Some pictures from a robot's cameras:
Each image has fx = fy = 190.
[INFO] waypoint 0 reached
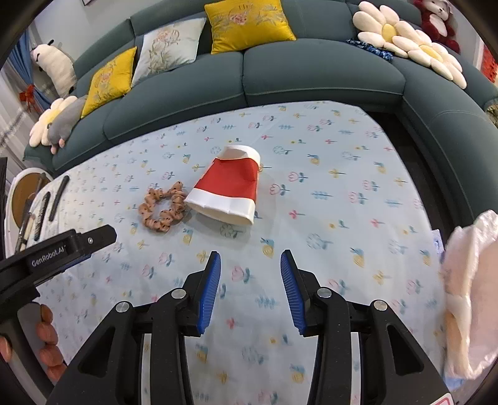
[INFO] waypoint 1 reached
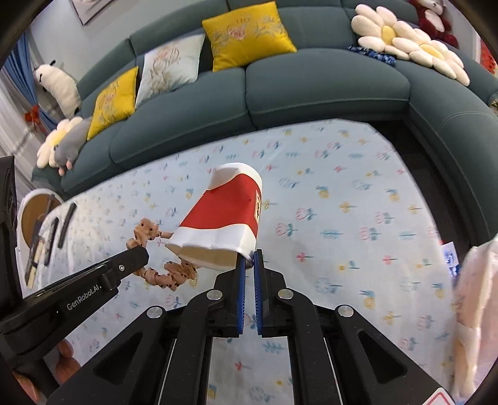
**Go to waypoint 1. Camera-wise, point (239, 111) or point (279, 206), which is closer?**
Point (279, 206)

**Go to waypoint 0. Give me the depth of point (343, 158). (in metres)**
0.237 meters

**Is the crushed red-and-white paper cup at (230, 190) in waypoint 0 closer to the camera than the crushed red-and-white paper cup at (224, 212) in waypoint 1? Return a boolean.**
False

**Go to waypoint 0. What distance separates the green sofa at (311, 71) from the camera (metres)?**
0.540 meters

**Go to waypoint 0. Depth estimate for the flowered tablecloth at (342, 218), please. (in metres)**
0.198 meters

